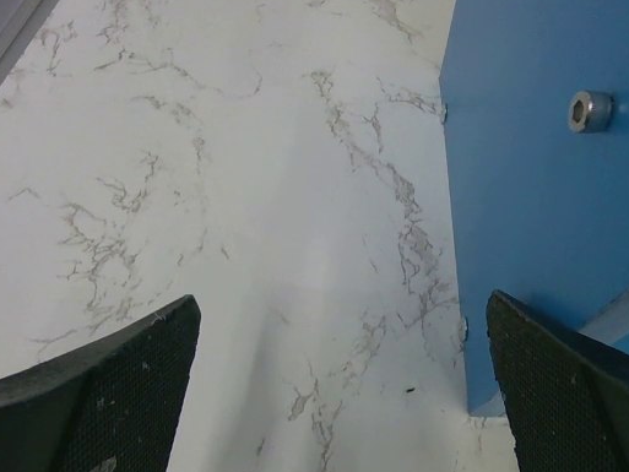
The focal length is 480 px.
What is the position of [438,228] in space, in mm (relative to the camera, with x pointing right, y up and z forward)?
(63, 4, 239)

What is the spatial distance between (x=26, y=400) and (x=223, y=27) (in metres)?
0.293

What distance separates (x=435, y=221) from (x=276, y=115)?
112 millimetres

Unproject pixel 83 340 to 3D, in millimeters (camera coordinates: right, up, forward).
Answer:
(-104, -47, 222)

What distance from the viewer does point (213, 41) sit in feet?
1.034

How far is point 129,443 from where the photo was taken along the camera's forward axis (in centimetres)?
10.6

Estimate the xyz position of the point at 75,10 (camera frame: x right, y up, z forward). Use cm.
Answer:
(-16.0, 15.1, 33.4)

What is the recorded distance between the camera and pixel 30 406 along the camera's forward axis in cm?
7.6

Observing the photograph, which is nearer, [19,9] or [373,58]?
[373,58]

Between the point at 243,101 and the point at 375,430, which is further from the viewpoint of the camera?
the point at 243,101

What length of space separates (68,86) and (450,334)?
264 millimetres

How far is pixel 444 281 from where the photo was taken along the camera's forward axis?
0.225 metres

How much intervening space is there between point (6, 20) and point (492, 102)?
0.330 metres

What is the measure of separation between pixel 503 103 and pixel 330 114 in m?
0.132

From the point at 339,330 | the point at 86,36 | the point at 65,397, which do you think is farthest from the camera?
the point at 86,36

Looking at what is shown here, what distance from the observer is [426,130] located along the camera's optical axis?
27.1 cm

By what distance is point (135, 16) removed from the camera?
1.080ft

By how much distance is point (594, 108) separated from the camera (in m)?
0.093

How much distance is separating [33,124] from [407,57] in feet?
0.740

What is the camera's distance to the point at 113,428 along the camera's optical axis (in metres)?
0.099

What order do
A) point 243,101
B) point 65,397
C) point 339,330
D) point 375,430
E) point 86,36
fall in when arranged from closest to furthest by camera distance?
point 65,397, point 375,430, point 339,330, point 243,101, point 86,36

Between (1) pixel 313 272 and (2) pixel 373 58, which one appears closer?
(1) pixel 313 272

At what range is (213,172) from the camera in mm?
264
